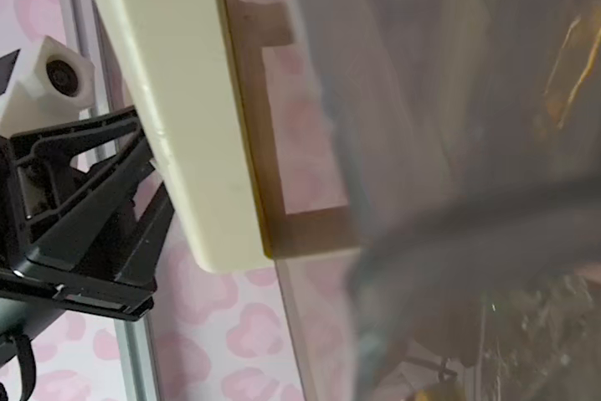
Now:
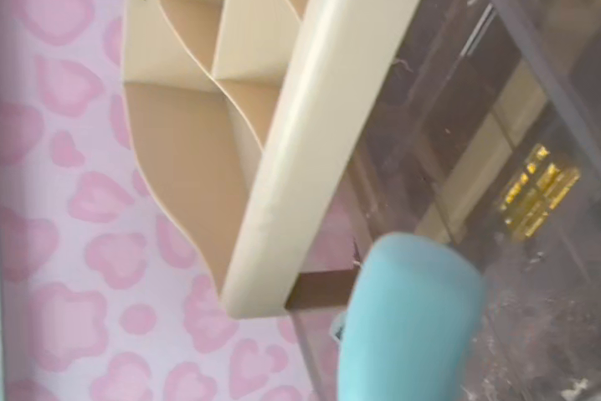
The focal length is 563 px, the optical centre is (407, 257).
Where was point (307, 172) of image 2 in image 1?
[180, 76]
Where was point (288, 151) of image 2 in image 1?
[134, 51]
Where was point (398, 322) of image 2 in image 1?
moved
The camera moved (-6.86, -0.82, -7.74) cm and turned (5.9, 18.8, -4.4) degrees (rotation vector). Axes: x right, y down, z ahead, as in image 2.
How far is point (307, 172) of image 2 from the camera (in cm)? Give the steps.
Same point in image 1: (180, 76)
Lens distortion: small, but non-square pixels can throw off triangulation
Depth ≈ 20.7 cm
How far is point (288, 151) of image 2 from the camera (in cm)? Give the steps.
Same point in image 1: (134, 51)
Lens distortion: small, but non-square pixels can throw off triangulation
Depth ≈ 19.6 cm
